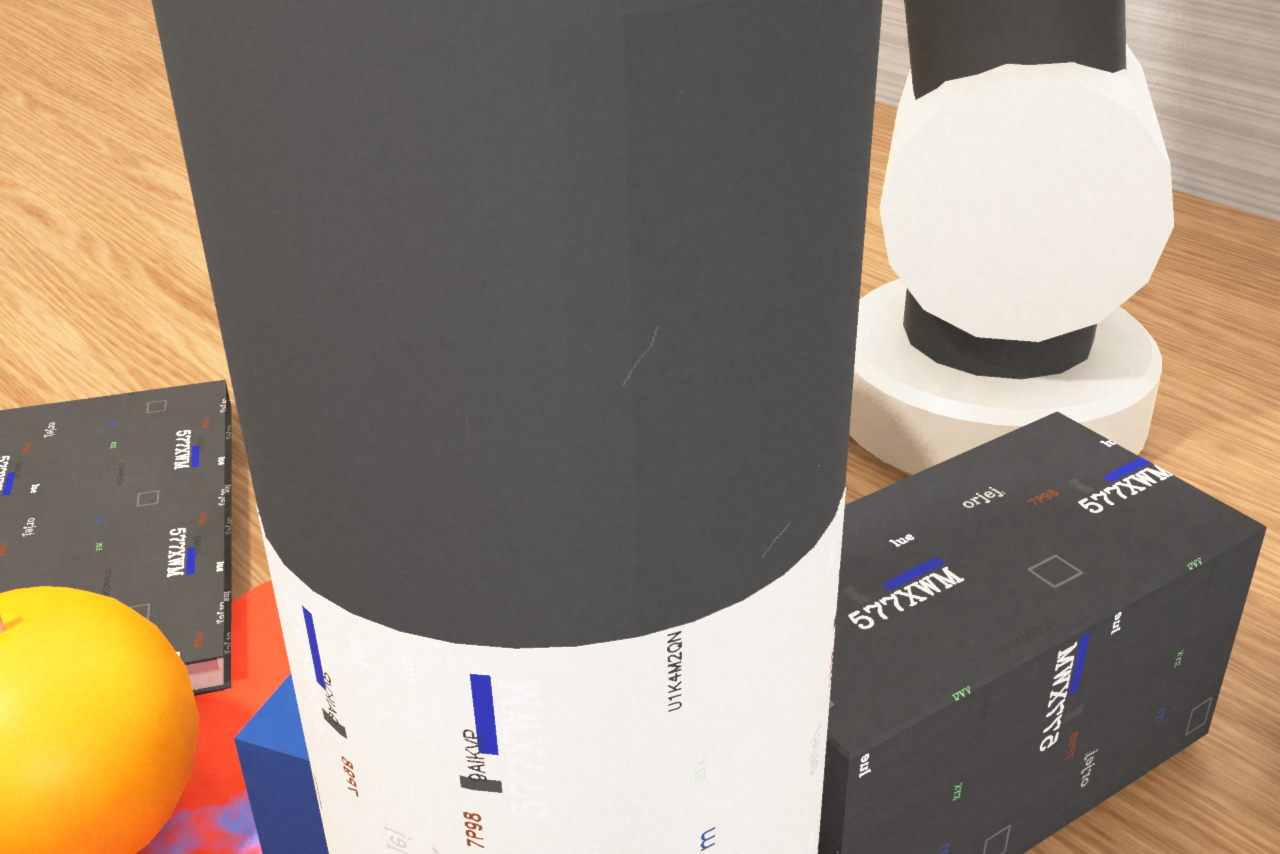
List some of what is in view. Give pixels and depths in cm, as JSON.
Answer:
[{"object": "box", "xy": [1022, 641], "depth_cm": 29.2}]

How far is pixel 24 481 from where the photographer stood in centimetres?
45.5

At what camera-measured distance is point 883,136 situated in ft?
2.493

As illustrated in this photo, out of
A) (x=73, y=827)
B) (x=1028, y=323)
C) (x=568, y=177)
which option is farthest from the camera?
(x=1028, y=323)

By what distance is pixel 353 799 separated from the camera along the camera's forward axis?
198 millimetres

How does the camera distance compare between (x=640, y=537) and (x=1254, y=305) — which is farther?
(x=1254, y=305)

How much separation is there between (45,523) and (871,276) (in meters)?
0.358

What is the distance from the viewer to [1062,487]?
0.340 m

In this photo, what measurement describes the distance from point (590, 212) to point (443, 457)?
1.36 inches

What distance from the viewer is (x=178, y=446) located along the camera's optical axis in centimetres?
47.1

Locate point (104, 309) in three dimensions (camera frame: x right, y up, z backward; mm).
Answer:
(-237, 52, -595)

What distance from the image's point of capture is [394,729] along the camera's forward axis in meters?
0.181

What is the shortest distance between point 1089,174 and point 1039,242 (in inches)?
1.02

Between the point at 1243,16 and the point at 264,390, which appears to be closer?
the point at 264,390

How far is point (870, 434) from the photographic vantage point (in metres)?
0.477

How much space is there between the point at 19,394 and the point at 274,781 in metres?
0.292

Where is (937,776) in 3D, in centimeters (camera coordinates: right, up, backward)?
(6.4, -7.5, -28.8)

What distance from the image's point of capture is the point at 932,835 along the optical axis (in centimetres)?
29.9
